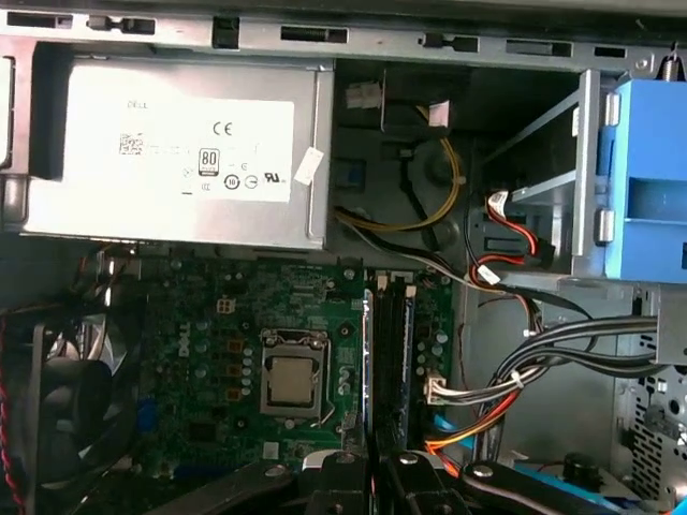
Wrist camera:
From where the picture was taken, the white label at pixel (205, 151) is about 181 millimetres away.
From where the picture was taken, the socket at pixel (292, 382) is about 317 millimetres away.
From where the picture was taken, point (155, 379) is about 322 millimetres away.
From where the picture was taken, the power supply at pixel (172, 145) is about 181 millimetres away.
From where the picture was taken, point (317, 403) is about 319 millimetres away.
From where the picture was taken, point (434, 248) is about 326 millimetres away.
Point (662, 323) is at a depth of 177 millimetres.
